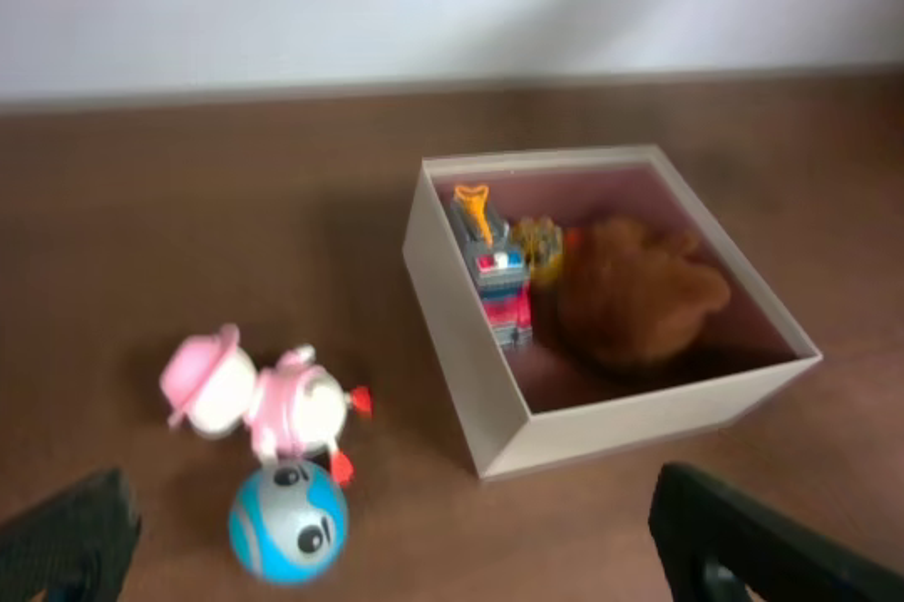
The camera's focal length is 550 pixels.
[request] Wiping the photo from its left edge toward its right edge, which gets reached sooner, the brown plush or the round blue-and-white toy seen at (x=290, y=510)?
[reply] The round blue-and-white toy.
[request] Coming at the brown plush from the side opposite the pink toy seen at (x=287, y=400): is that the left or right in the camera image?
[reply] Right.
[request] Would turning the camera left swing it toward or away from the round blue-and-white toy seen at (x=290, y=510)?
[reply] Toward.
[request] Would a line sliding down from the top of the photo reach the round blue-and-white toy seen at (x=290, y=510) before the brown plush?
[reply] No.
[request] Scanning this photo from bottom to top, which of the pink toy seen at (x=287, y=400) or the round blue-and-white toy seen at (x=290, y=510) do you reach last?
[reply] The pink toy.
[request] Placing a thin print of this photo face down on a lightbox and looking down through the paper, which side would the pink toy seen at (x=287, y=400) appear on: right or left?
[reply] Right.
